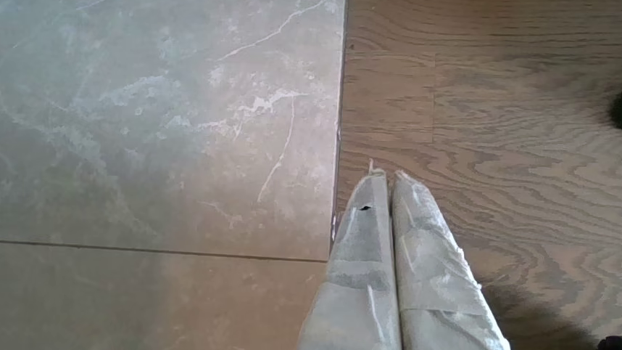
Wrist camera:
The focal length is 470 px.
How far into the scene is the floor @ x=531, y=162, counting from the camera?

Estimated at 63 cm.

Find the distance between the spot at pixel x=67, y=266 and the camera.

Maybe 66 cm.

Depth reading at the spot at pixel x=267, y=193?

Its depth is about 66 cm.

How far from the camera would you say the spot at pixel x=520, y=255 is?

It's about 61 cm away.

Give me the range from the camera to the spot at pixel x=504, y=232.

62 cm.

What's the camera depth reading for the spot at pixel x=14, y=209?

That's 69 cm.

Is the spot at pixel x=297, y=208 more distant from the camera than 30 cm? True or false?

True

